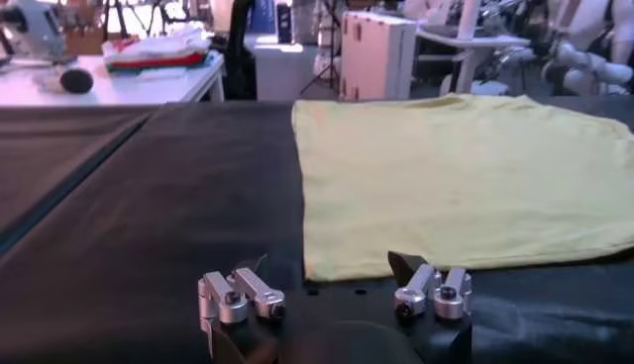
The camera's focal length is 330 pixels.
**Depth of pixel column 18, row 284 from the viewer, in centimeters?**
It's 27.8 cm away.

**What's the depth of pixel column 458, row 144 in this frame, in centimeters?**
Its depth is about 52.9 cm.

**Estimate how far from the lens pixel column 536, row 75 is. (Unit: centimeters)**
Depth: 385.5 cm.

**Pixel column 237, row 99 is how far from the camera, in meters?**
1.932 m, roughly.

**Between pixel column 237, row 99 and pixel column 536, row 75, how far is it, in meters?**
Straight line: 3.727 m.

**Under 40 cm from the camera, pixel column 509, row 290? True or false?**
True

